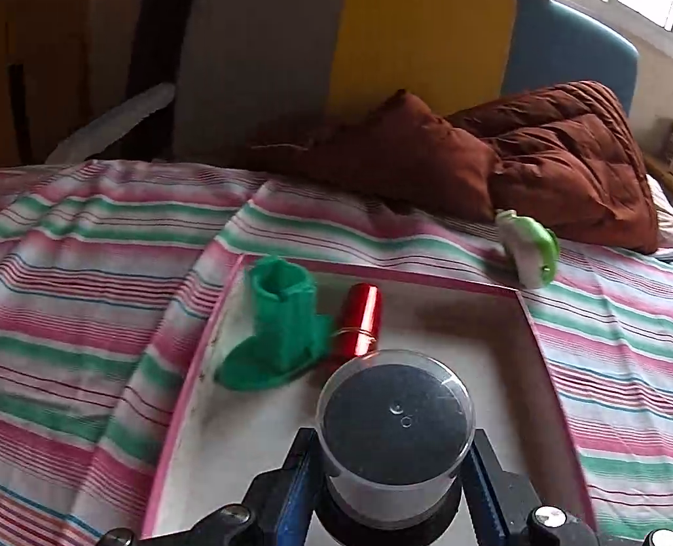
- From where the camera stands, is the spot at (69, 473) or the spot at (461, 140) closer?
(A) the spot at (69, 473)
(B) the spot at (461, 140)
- (A) the spot at (69, 473)
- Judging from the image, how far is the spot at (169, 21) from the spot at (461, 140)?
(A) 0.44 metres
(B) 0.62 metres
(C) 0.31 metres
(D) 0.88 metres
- (D) 0.88 metres
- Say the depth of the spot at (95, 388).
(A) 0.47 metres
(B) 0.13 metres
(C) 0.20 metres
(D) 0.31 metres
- (C) 0.20 metres
